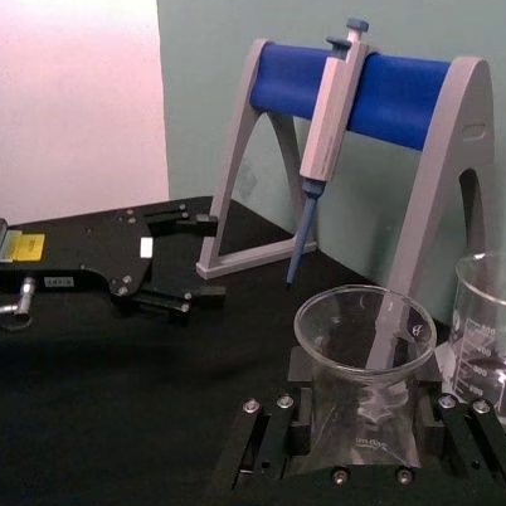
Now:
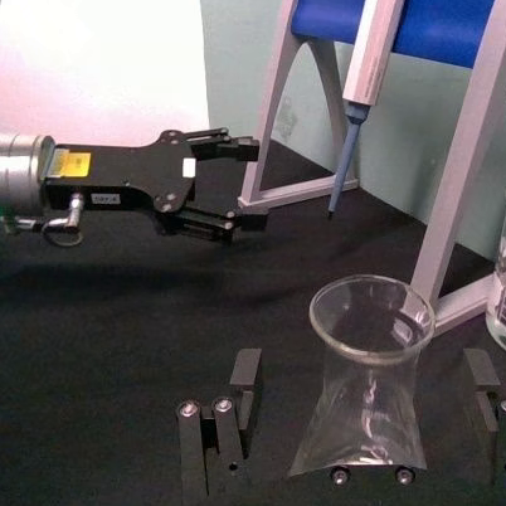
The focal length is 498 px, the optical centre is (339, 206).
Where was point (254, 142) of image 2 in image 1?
[213, 219]
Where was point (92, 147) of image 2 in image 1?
[46, 227]
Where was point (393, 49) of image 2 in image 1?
[347, 128]
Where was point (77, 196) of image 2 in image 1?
[29, 281]
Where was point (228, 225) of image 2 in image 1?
[185, 308]
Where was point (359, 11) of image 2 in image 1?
[315, 91]
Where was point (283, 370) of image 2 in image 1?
hidden
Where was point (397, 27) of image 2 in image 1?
[351, 108]
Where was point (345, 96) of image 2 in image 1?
[302, 170]
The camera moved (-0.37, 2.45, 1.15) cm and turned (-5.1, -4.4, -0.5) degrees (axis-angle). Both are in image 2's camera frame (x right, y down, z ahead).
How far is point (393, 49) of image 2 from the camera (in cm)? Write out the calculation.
In image 1: (347, 128)
Lens distortion: small
With the camera's turn undone = (347, 128) rotated by (5.1, 4.4, 0.5) degrees = (387, 82)
Parallax in y = 82 - 49 = 33 px
Pixels from centre = 82 - 206 = -124 px
Depth = (focal length * move down - pixels from centre * move ahead) / parallax = (498 * 2.45 - (-124) * 1.15) / 33 = (1220.1 - (-142.6)) / 33 = 1362.7 / 33 = 41.3 cm
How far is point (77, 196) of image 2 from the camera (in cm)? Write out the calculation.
In image 1: (29, 281)
Lens distortion: small
With the camera's turn undone = (29, 281) rotated by (5.1, 4.4, 0.5) degrees = (82, 232)
Parallax in y = 232 - 196 = 36 px
Pixels from centre = 232 - 206 = 26 px
Depth = (focal length * move down - pixels from centre * move ahead) / parallax = (498 * 2.45 - 26 * 1.15) / 36 = (1220.1 - 29.9) / 36 = 1190.2 / 36 = 33.1 cm
